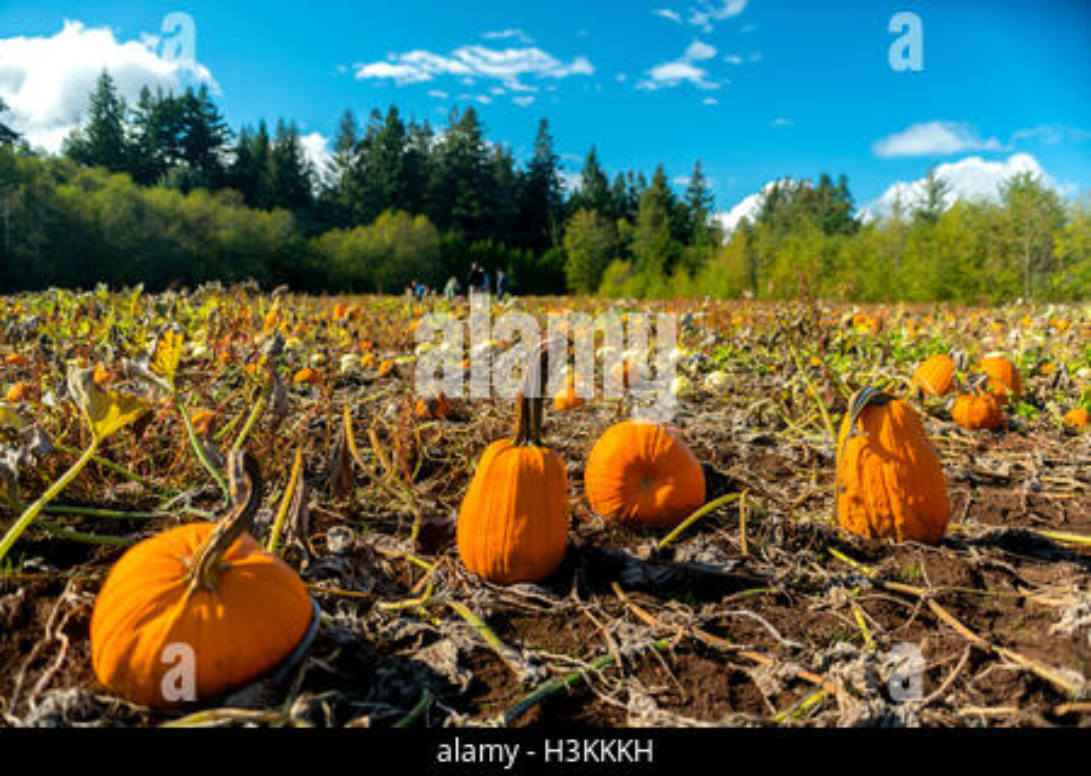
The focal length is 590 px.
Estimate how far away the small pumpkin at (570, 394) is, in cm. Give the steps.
Edges: (568, 373), (568, 411)
True size ≈ 21.3 cm
Size in pixels = 411 − 373 = 38 px
Depth = focal length × true size ÷ size in pixels = 590 × 21.3 ÷ 38 = 330.7 cm
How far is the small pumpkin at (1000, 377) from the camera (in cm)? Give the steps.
Edges: (1003, 354), (1003, 402)
True size ≈ 30.6 cm
Size in pixels = 402 − 354 = 48 px
Depth = focal length × true size ÷ size in pixels = 590 × 30.6 ÷ 48 = 376.1 cm
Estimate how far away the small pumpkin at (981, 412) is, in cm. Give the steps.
Edges: (950, 412), (1003, 412)
True size ≈ 28.8 cm
Size in pixels = 1003 − 950 = 53 px
Depth = focal length × true size ÷ size in pixels = 590 × 28.8 ÷ 53 = 320.6 cm
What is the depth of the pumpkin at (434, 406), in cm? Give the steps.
Edges: (415, 411), (453, 404)
True size ≈ 20.4 cm
Size in pixels = √((453 − 415)² + (411 − 404)²) = 39 px
Depth = focal length × true size ÷ size in pixels = 590 × 20.4 ÷ 39 = 308.6 cm
